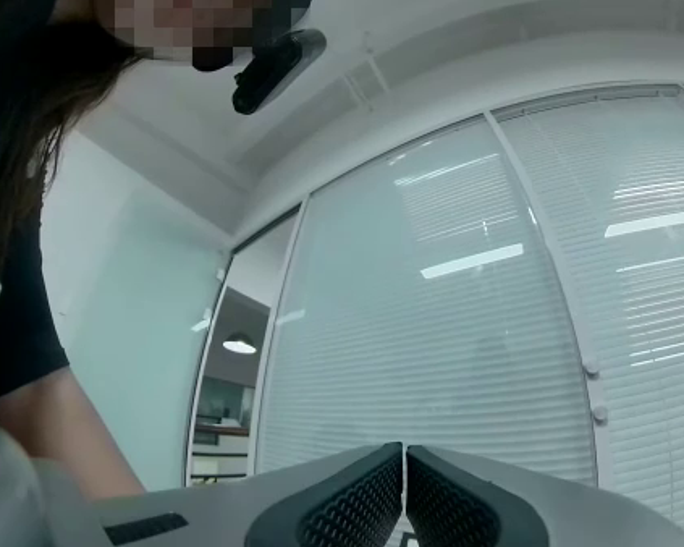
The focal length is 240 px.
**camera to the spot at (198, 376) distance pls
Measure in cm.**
151.0 centimetres.

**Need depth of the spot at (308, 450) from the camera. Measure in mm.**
663 millimetres.

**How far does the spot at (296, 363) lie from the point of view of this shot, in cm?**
88.4 centimetres.

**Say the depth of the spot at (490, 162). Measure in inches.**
30.8 inches.

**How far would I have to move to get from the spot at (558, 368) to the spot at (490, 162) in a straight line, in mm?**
759 millimetres.

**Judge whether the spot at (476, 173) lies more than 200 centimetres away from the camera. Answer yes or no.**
No.

